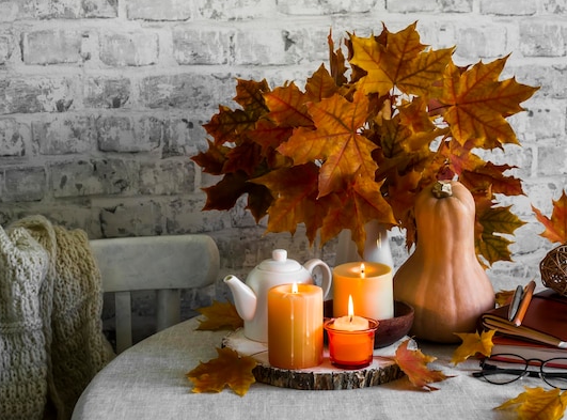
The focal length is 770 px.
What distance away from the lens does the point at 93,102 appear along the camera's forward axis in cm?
150

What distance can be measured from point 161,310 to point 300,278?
458 mm

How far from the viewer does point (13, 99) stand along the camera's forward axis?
1.48 m

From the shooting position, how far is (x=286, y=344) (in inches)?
40.5

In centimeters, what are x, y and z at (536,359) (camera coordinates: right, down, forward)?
(35, 21, 107)

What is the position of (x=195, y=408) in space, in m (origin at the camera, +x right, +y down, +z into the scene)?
(-0.11, 0.25, 0.96)

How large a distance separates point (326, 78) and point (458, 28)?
603mm

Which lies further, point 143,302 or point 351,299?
point 143,302

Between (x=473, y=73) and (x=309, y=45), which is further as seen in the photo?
(x=309, y=45)

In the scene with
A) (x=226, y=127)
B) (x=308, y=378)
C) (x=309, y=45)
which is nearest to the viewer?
(x=308, y=378)

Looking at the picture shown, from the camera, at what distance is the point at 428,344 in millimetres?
1177

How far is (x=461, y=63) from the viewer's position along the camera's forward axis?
63.9 inches

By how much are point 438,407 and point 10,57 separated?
3.35 feet

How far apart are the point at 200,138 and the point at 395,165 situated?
52cm

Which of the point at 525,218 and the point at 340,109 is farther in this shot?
the point at 525,218

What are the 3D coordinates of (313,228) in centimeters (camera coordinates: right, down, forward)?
(4, 3, 113)

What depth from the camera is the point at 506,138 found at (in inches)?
43.1

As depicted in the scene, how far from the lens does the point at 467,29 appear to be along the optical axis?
161 centimetres

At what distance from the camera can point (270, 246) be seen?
5.32ft

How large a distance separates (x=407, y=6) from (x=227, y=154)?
1.90ft

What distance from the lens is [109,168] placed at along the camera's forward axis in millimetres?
1532

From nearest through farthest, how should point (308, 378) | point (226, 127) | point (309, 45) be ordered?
1. point (308, 378)
2. point (226, 127)
3. point (309, 45)

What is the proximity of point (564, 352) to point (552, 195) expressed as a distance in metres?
0.71
